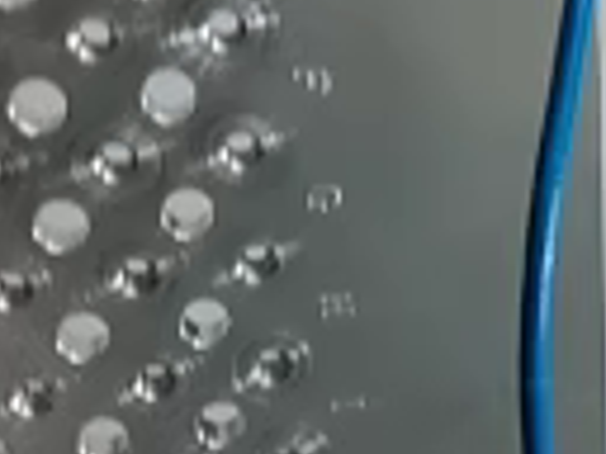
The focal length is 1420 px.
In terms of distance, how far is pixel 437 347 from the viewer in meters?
0.26

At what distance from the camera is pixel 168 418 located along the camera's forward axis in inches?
10.14

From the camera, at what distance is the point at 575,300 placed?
25.7 centimetres

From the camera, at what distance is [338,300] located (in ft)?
0.83

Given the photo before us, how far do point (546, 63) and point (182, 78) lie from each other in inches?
2.37

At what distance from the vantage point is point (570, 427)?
0.27m

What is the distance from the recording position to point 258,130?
0.798ft

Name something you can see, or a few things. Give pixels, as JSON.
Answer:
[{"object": "blue cable", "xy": [551, 248]}]

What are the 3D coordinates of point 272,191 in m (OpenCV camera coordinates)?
(-0.005, -0.006, 0.247)

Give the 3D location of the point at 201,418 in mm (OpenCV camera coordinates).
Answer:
(-18, 34, 258)

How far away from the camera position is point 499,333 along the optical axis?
0.26 meters

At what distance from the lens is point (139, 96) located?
24.0 cm

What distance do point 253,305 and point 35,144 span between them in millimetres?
44
